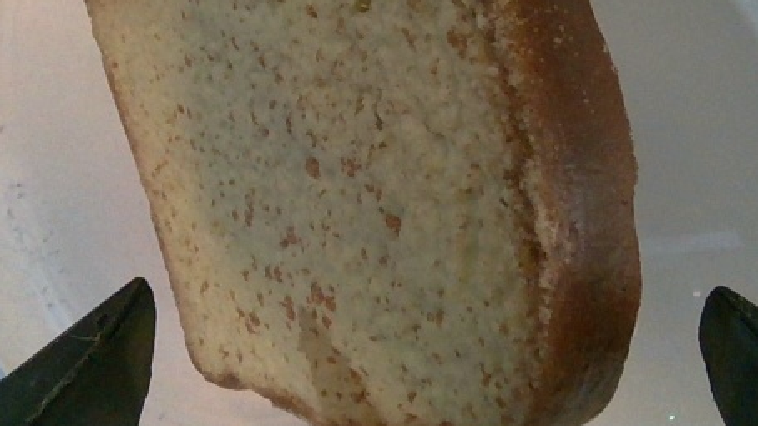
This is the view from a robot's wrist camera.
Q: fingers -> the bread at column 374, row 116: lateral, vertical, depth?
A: Estimate: 0.8 centimetres to the left, 3.0 centimetres up and 0.4 centimetres forward.
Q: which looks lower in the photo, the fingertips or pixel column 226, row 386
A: Pixel column 226, row 386 is lower in the photo.
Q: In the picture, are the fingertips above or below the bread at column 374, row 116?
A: In the picture, the fingertips are below the bread at column 374, row 116.
